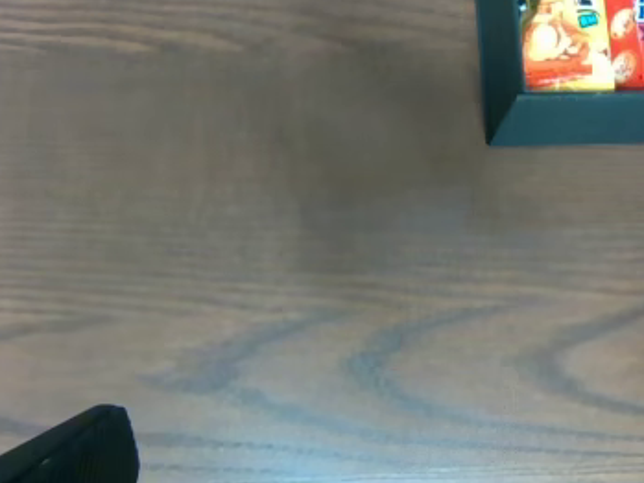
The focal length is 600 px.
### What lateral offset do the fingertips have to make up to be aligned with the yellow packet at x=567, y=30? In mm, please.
105 mm to the right

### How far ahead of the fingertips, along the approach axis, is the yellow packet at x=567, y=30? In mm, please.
330 mm

